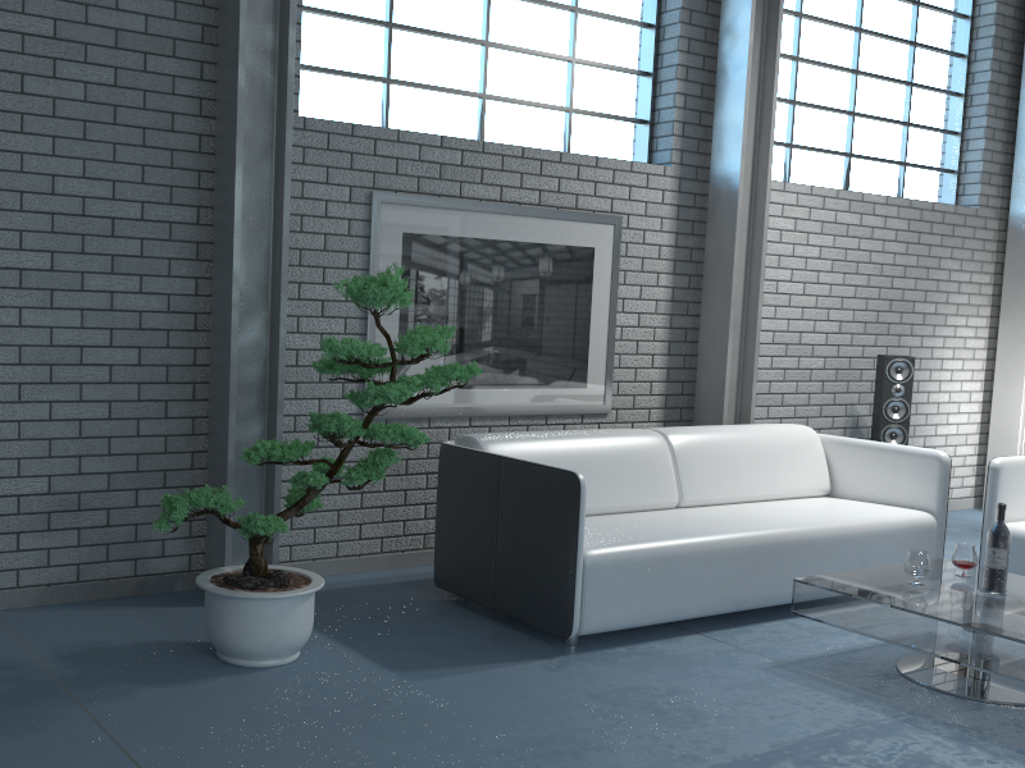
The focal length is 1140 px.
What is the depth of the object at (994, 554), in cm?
399.0
